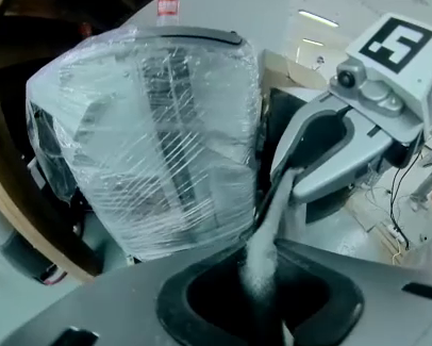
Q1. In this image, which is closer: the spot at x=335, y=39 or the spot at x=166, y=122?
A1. spot at x=166, y=122

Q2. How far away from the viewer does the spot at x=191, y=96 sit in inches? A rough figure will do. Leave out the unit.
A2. 15

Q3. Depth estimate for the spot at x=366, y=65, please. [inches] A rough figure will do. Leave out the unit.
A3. 3

